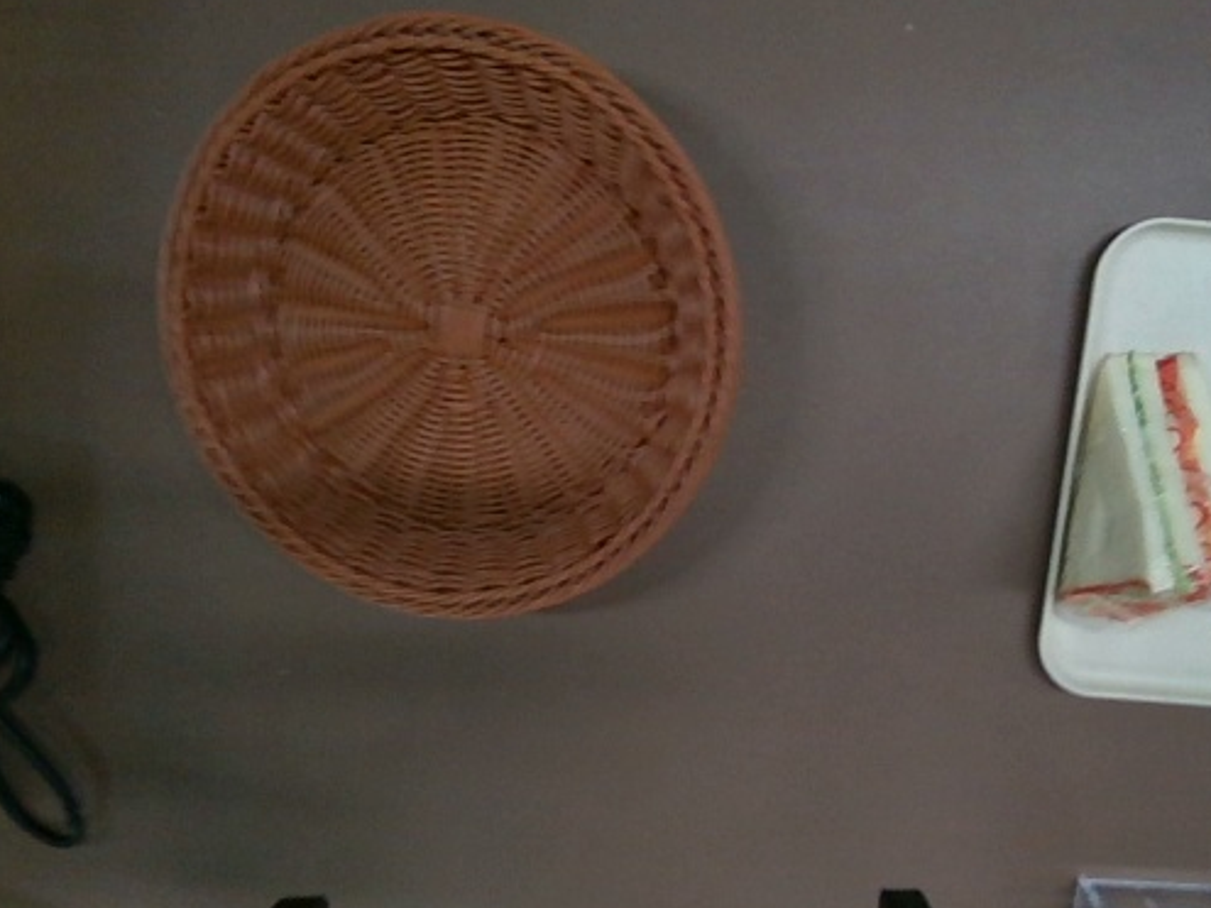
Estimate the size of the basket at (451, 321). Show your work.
Real size ≈ 29.3 cm
Edge pixels: (237, 101), (666, 530)
Apparent size = sqrt((666 - 237)^2 + (530 - 101)^2) = 607 px
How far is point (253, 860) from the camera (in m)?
0.595
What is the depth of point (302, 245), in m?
0.508
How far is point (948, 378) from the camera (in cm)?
52.2
